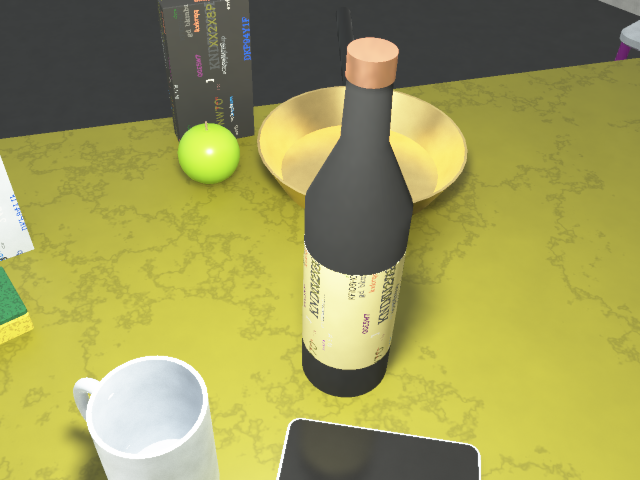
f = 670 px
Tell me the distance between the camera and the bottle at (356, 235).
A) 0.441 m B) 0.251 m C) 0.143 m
A

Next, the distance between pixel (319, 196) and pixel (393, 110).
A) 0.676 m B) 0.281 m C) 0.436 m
C

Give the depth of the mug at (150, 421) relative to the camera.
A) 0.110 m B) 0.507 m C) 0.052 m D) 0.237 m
B

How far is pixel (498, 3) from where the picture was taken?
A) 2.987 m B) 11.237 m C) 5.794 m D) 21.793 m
A

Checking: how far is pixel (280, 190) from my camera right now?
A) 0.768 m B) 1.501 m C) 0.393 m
A

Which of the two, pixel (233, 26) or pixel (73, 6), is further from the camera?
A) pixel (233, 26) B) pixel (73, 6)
B

